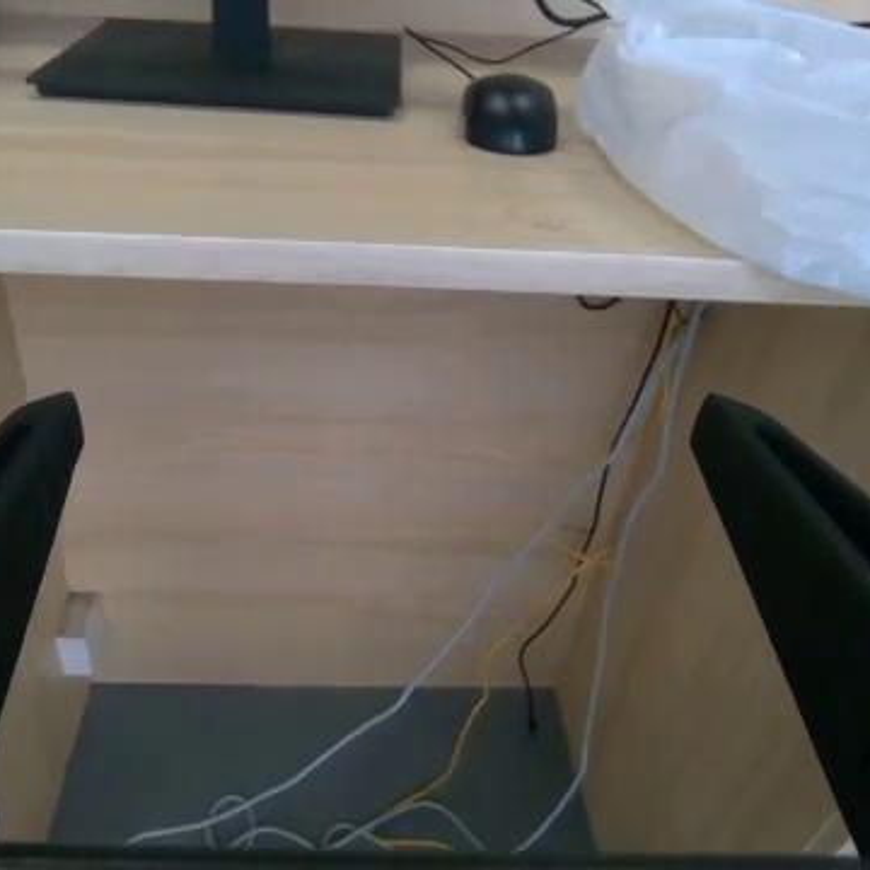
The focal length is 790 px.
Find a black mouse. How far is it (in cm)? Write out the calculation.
Location: (511, 100)
Edge pixels: (465, 113), (557, 113)
Apparent size = 557 - 465 = 92 px
Real size ≈ 4.9 cm
Depth = focal length × real size / apparent size = 790 × 4.9 / 92 = 42.1 cm
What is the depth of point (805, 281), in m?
0.295
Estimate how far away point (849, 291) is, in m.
0.289
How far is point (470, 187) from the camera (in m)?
0.363
